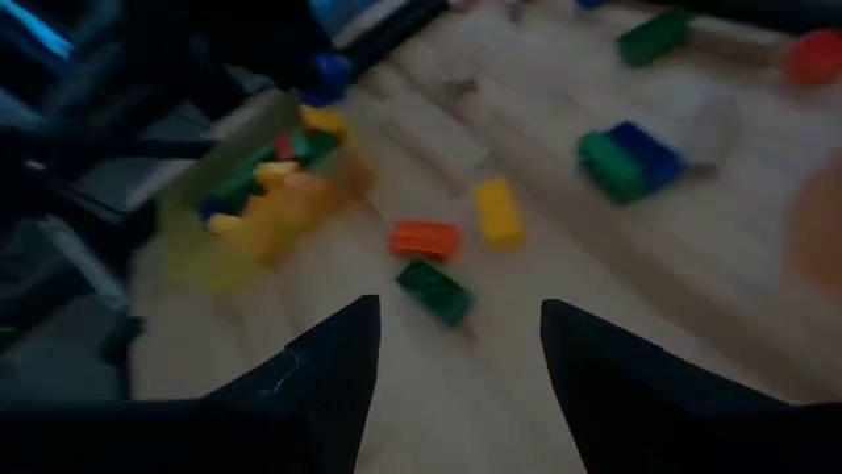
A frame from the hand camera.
<question>To get the green brick located at 609,165 more centred, should the arm rotate the camera a bit left?</question>
<answer>No.</answer>
<question>In a pixel editor, which arrow, left or right, would you hold to drag a marker placed on the yellow block located at 501,225 over to the small blue block located at 659,159?</question>
<answer>Right.</answer>
<question>Would the centre of the photo get closer to the small blue block located at 659,159 if the small blue block located at 659,159 were nudged slightly rightward?</question>
<answer>No.</answer>
